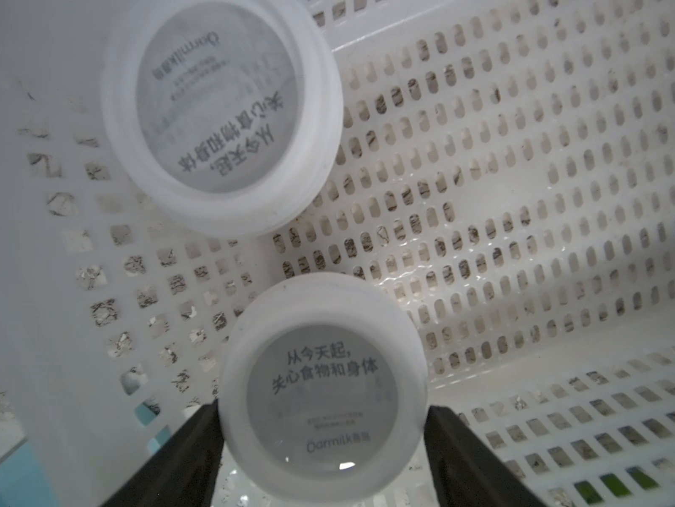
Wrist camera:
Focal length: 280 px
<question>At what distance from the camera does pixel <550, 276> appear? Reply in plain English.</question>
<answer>The estimated depth of pixel <550, 276> from the camera is 165 millimetres.</answer>
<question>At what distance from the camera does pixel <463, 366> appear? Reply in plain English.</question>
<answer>The estimated depth of pixel <463, 366> from the camera is 169 millimetres.</answer>
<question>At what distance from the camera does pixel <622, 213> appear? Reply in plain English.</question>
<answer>The estimated depth of pixel <622, 213> from the camera is 162 millimetres.</answer>
